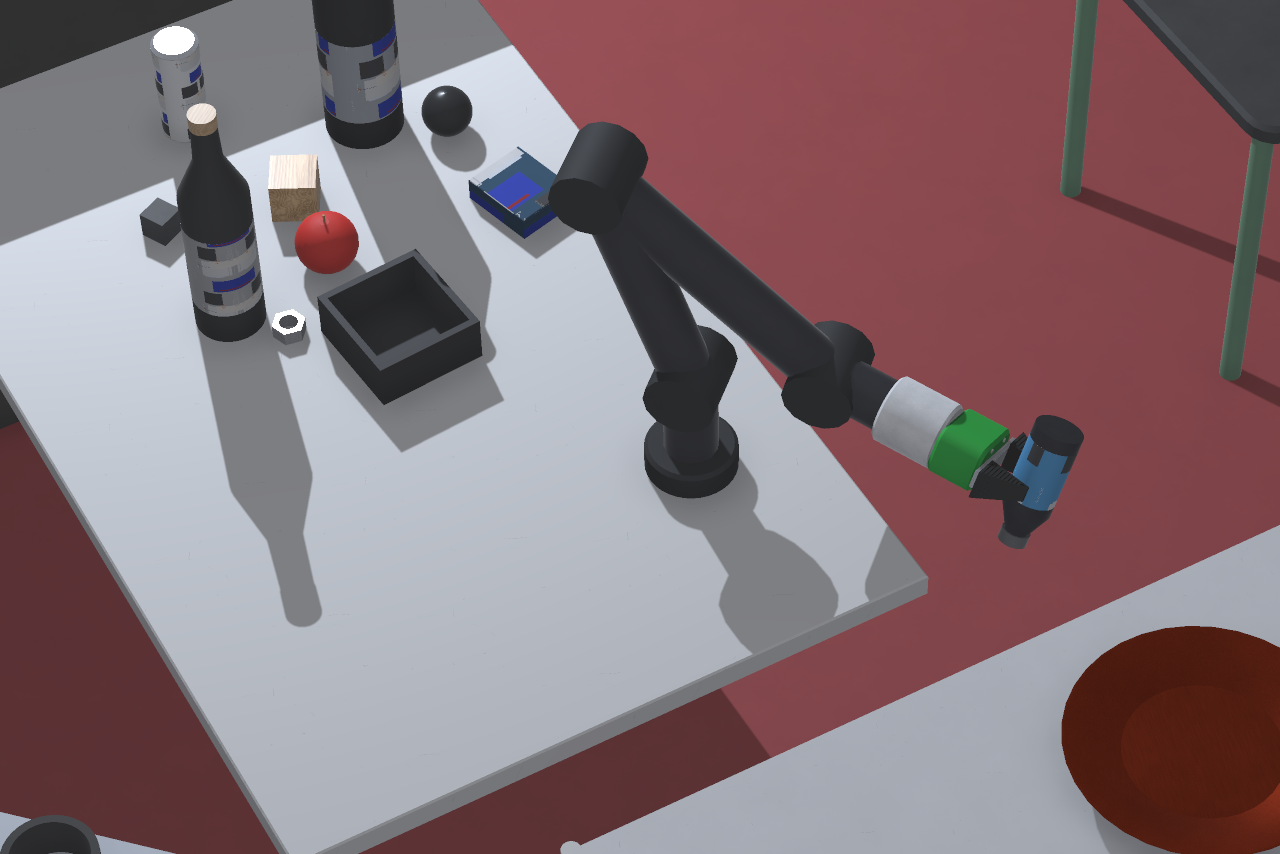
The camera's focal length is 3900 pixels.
1. Would point (652, 142) be farther from the viewpoint than the cube at (160, 221)?
yes
2. I'd like to know which is nearer the camera: the bottle at (1040, 476) or point (1164, 311).
the bottle at (1040, 476)
3. quick check: point (395, 295) or point (937, 98) closer to cam?
point (395, 295)
4. How far is point (689, 491) from where the picture was taken? A rough figure will do.
398 centimetres
5. depth of point (432, 93)
A rough figure will do.
431 centimetres
6. Please verify whether the lens is less than 500 centimetres from point (691, 440).
yes
7. how far between point (689, 491) and the bottle at (1040, 476)
A rough figure will do.
37 centimetres
